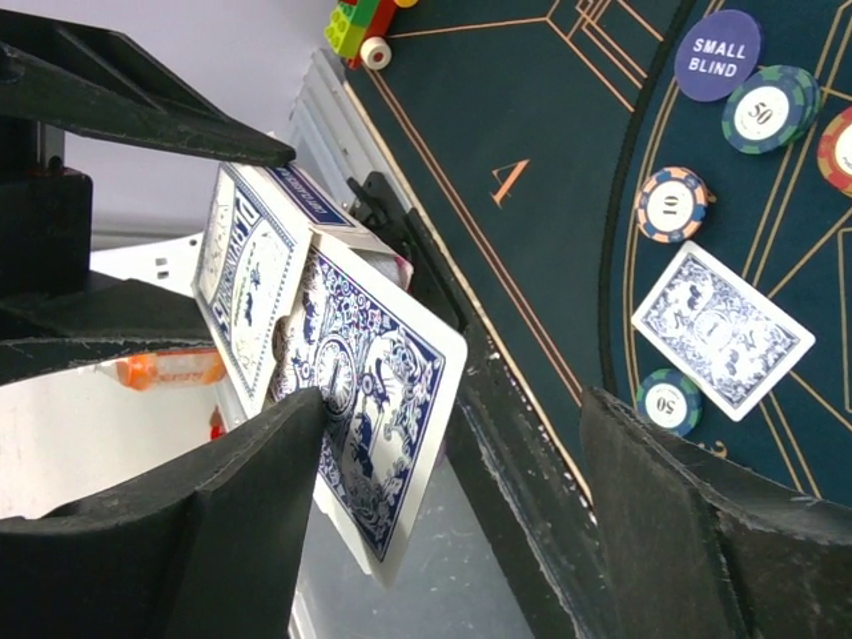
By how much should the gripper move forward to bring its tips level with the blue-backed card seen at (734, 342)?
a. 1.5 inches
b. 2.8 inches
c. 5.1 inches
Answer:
c
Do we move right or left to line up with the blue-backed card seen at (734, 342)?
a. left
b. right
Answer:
b
